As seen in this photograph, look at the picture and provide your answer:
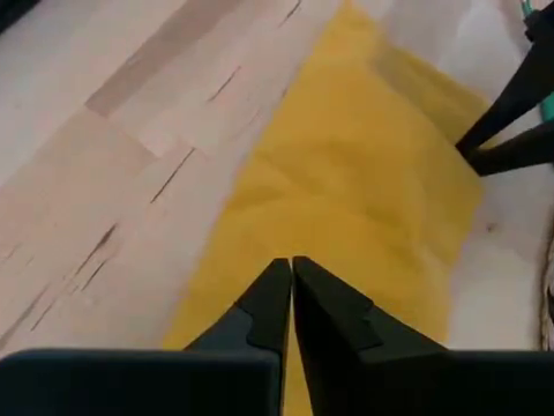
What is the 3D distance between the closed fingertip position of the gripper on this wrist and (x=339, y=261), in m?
0.071

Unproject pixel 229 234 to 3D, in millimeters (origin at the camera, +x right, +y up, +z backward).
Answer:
(-22, -12, -172)

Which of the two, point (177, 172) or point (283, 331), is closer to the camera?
point (283, 331)

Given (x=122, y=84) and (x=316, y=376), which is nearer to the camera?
(x=316, y=376)

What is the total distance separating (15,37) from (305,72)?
0.144 metres

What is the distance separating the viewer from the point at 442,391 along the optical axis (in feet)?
0.120

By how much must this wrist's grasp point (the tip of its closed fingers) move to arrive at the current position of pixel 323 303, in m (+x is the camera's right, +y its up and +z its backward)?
(0.005, 0.001, 0.034)

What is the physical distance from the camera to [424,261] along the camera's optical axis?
183mm

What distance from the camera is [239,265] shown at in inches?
6.62

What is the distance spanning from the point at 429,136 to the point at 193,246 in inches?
5.32

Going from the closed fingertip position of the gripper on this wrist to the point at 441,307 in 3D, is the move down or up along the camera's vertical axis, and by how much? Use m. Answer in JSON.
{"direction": "down", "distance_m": 0.028}

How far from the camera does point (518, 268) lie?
205 mm

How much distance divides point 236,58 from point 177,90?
0.120 feet

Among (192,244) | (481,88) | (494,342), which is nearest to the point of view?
(192,244)

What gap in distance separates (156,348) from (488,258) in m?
0.173

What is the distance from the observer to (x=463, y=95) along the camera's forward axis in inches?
8.84

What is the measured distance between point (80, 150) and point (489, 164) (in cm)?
19.5

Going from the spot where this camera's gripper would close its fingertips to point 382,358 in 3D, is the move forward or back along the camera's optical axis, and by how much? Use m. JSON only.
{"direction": "back", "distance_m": 0.055}

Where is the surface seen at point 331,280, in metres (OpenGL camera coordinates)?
(0.013, -0.017, -0.089)

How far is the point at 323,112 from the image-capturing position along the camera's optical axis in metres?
0.194

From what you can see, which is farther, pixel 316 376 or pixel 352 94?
pixel 352 94

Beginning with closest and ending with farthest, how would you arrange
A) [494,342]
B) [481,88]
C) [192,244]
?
[192,244]
[494,342]
[481,88]

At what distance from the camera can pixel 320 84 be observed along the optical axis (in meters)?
0.200

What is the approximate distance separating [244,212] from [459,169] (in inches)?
4.61

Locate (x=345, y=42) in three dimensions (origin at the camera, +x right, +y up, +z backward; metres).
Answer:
(0.038, 0.093, -0.212)

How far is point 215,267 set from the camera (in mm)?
167

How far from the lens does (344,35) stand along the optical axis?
214 millimetres
